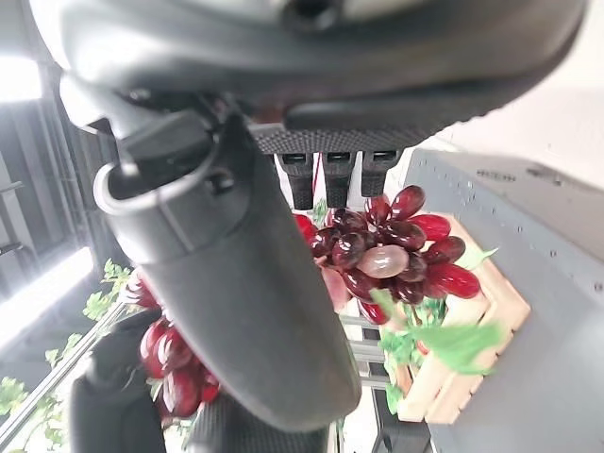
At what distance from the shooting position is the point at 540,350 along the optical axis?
0.472 meters

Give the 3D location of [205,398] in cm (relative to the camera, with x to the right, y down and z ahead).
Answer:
(-4.4, 7.6, 13.1)

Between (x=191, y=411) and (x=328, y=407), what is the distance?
2.85 inches

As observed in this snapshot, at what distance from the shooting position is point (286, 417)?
0.080 meters

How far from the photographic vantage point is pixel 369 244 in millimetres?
150

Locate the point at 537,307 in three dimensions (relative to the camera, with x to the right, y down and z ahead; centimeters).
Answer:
(41.4, 12.6, 48.6)

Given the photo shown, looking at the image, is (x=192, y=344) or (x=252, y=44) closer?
(x=252, y=44)

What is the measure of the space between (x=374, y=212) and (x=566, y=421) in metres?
0.523

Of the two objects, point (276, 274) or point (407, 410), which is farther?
point (407, 410)

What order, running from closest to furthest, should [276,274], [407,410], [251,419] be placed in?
1. [276,274]
2. [251,419]
3. [407,410]

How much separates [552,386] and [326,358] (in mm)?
577

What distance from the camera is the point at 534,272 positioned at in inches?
19.62

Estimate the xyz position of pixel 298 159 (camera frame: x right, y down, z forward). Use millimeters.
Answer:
(0, -32, 118)

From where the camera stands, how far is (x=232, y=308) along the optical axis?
6.1 centimetres

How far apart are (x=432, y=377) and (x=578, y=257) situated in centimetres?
36.4

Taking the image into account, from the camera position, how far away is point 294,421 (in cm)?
8.2

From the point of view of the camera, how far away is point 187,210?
2.02 inches

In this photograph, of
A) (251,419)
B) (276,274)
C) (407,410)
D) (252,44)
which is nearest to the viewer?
(252,44)

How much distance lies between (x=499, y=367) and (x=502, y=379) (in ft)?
0.073

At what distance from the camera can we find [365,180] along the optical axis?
13.7cm

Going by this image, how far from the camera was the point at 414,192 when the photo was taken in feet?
0.527

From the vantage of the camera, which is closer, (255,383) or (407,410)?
(255,383)

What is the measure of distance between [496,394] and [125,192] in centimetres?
73.9
